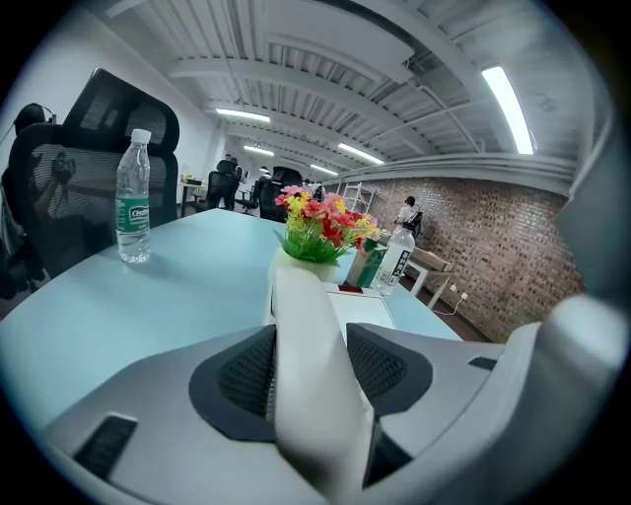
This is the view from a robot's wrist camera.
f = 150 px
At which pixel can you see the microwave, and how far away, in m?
This image doesn't seem to have a microwave in it.

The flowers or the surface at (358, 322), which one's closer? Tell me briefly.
Going with the surface at (358, 322).

